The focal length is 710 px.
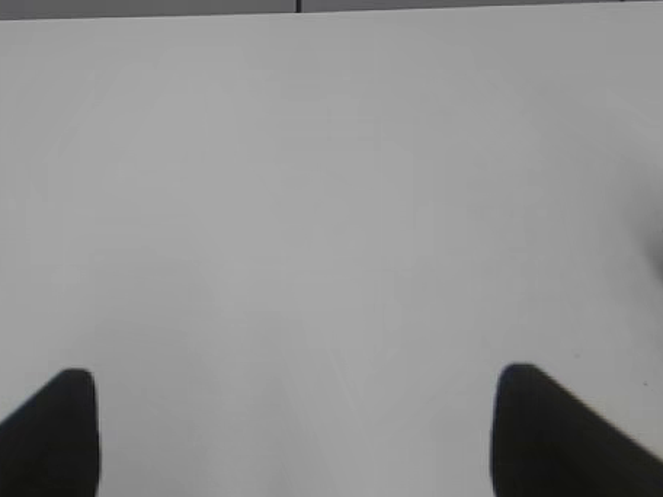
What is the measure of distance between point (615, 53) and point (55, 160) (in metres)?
0.498

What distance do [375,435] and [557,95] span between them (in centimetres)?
36.6

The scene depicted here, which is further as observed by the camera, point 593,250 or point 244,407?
point 593,250

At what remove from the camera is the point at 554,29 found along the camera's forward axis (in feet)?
2.260

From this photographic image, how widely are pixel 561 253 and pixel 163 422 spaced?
0.275 meters

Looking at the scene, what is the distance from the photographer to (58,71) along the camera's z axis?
58.6 centimetres

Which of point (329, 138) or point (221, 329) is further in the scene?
point (329, 138)

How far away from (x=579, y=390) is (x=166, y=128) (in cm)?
34.1

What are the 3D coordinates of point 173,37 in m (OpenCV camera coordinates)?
(-0.145, -0.194, 0.639)

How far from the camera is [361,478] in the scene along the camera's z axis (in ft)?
1.174

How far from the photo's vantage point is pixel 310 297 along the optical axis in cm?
43.5

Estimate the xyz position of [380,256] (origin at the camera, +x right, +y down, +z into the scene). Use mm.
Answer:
(31, 5, 464)

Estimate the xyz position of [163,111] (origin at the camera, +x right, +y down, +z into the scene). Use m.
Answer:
(-0.134, -0.110, 0.558)

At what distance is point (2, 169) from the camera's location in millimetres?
494

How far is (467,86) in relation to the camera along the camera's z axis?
0.611 meters

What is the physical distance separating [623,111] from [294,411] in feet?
1.287

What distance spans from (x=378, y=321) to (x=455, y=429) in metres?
0.076

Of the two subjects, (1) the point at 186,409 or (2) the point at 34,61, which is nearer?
(1) the point at 186,409

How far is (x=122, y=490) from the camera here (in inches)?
13.48

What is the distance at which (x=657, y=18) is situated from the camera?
2.348 ft

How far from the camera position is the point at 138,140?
1.737 feet
